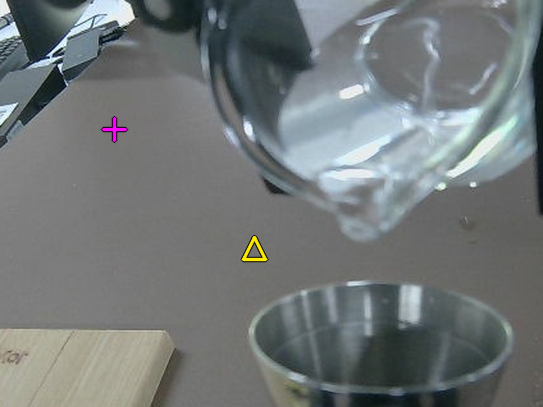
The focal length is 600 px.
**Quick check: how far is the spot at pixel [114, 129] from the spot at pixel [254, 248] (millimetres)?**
282 mm

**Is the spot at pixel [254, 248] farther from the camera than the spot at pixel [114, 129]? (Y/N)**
N

